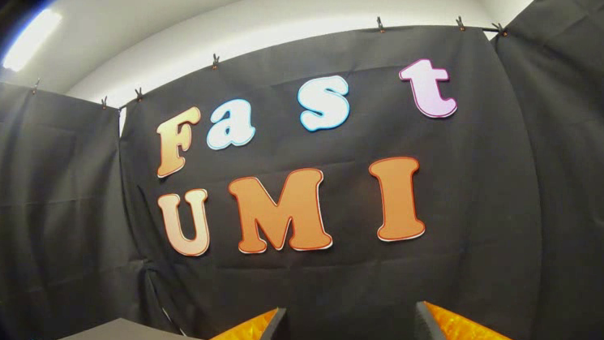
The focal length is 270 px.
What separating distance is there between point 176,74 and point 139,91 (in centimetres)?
35.6

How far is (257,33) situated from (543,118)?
1457 millimetres

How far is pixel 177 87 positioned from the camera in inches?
54.22

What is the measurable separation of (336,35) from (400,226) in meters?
1.018

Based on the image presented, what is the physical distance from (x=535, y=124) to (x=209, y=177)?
1.359 meters

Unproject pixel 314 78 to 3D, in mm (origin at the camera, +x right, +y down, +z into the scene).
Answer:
(37, -446, 1065)

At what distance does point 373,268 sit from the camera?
819 millimetres

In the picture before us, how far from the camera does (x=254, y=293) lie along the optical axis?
95.7 cm

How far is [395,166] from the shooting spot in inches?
34.72

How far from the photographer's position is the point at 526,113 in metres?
0.754

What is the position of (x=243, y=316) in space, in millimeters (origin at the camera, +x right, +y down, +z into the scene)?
(-286, 710, 973)

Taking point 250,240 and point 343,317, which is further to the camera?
point 250,240

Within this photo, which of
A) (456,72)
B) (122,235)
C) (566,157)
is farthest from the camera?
(122,235)

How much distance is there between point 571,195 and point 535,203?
0.497 feet

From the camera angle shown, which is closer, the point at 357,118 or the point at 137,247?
the point at 357,118

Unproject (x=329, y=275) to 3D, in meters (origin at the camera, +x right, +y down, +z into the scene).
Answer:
(0.088, 0.421, 0.858)

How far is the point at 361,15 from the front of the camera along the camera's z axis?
1130 millimetres

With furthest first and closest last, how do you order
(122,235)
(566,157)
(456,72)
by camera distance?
(122,235) > (456,72) > (566,157)

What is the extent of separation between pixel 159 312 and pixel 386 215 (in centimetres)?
133.9

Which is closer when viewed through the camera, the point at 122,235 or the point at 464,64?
the point at 464,64

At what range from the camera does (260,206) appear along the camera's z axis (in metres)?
0.989

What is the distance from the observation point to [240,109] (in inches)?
45.21

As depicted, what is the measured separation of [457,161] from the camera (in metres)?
0.826
